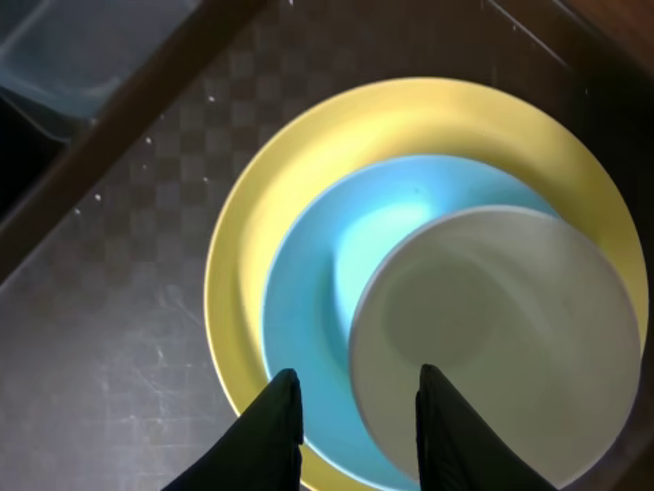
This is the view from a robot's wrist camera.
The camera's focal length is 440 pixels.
Input: Work out how far pixel x=202, y=120 is from the camera's viewpoint. Give it in m.
Output: 0.216
Input: Checking: how far is pixel x=205, y=405 from my camera right now, in m?
Output: 0.209
Input: How far does pixel x=271, y=108 lie from the point of view of this shot, in m?
Output: 0.214
